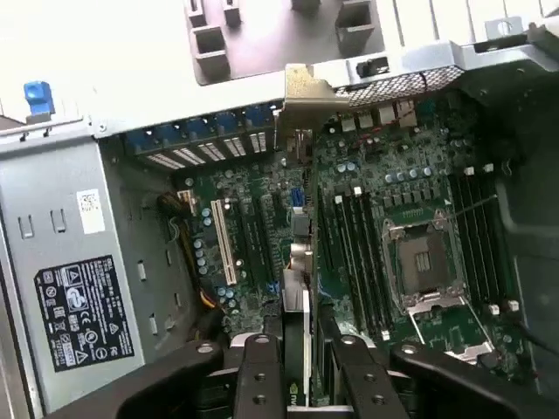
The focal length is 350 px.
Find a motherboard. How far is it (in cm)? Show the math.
Position in the image: (393, 194)
Edges: (202, 285), (503, 234)
Apparent span = sqrt((503 - 202)**2 + (285 - 234)**2) = 305 px
Real span ~ 32.0 cm
Depth = focal length * real span / apparent span = 350 * 32.0 / 305 = 36.7 cm
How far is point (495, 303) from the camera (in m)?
0.35
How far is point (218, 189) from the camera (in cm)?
35.4
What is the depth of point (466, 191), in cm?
35.7
